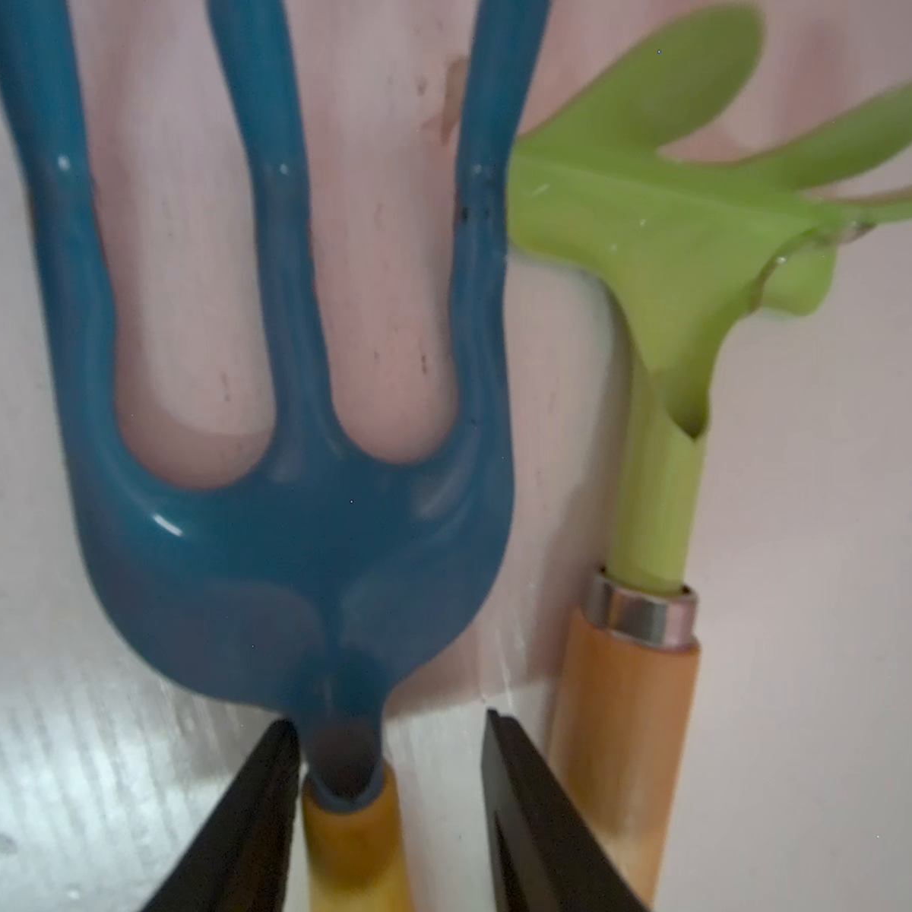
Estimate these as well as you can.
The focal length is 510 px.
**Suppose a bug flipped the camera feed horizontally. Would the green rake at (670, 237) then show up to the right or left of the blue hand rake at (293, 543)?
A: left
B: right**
A

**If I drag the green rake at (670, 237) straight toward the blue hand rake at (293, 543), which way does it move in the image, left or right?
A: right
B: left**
B

